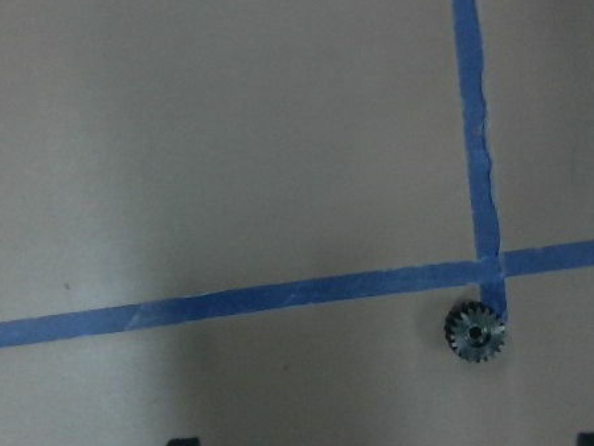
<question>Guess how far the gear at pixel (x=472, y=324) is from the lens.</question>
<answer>0.233 m</answer>
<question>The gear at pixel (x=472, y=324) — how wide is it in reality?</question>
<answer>0.021 m</answer>
